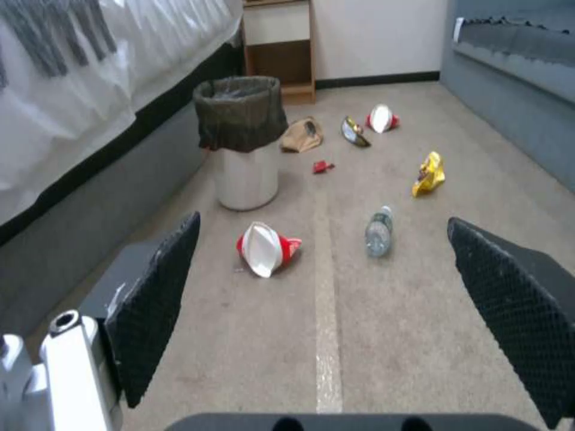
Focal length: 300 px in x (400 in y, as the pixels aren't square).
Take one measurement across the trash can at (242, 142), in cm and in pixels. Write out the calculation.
True size ≈ 20.5 cm
Opposite edges: (204, 147), (277, 139)
Apparent size = √((277 - 204)² + (147 - 139)²) = 73 px
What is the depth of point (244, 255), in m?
0.659
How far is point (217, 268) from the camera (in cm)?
70.4
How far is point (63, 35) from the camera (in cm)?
53.6
